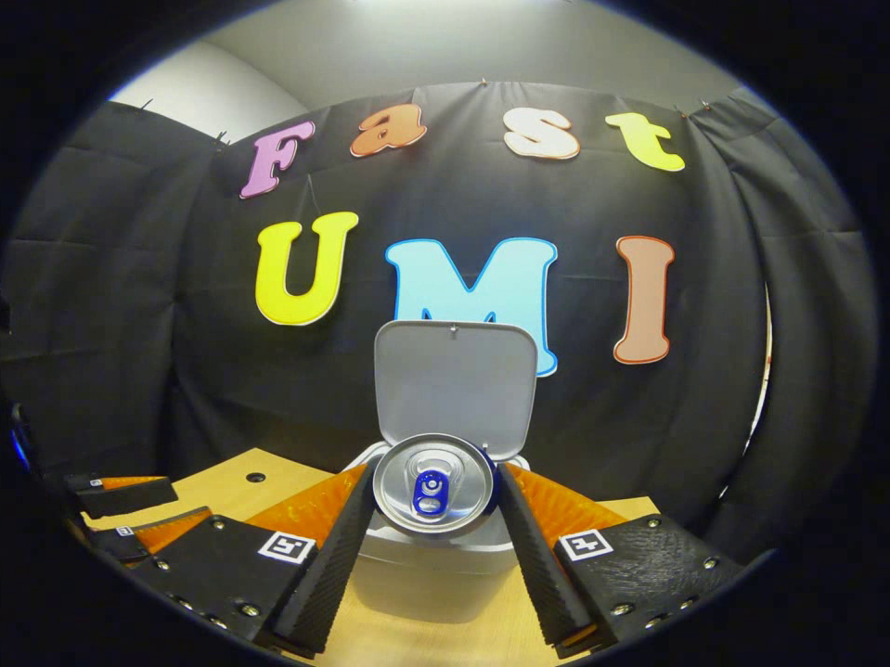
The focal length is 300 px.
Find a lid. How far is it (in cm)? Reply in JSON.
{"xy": [454, 366], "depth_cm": 33.5}
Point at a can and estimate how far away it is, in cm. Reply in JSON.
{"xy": [433, 473], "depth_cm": 12.3}
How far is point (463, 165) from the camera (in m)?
0.539
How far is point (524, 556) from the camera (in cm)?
7.6
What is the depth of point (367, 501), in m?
0.118
